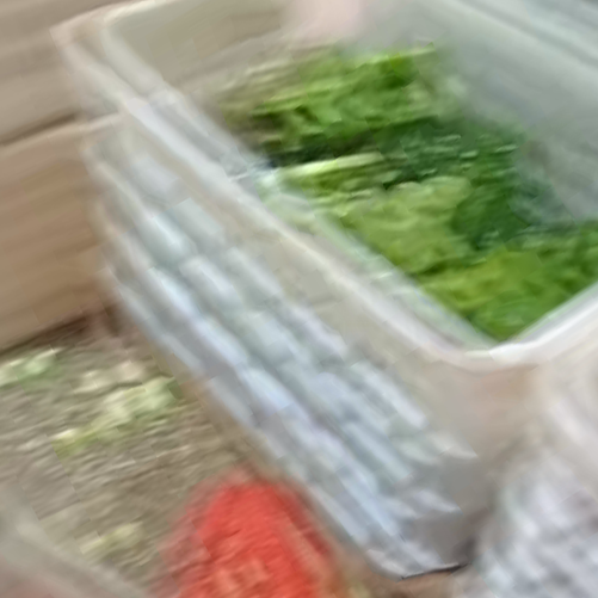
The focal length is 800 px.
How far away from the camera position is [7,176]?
0.867 m

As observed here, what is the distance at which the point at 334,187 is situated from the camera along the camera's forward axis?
79.4 cm

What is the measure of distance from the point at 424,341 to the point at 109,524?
20.67 inches

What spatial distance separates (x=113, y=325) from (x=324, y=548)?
1.358ft

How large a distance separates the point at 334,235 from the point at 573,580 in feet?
0.927

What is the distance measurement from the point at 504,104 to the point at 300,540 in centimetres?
49.5

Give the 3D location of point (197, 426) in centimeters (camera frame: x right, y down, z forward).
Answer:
(-12.8, 16.1, 99.4)

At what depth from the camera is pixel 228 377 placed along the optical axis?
783 millimetres

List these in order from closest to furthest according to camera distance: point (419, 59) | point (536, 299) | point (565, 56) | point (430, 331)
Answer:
point (430, 331) → point (536, 299) → point (565, 56) → point (419, 59)

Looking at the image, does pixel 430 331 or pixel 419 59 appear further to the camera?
pixel 419 59

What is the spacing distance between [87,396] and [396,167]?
47.6 cm

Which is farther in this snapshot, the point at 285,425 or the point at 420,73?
the point at 420,73

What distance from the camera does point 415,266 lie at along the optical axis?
0.735m

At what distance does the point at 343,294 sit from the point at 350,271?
0.016 metres

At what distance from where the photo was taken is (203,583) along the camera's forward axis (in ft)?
2.684

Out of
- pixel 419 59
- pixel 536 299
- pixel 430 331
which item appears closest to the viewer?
pixel 430 331

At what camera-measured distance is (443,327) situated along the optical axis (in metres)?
0.496

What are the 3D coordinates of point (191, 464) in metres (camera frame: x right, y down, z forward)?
(-0.128, 0.199, 0.940)

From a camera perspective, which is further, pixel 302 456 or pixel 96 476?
pixel 96 476

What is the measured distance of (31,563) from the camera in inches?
20.05

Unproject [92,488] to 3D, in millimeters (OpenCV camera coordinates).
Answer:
(-232, 214, 882)

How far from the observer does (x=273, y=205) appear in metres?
0.580

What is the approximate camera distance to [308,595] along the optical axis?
2.571 feet
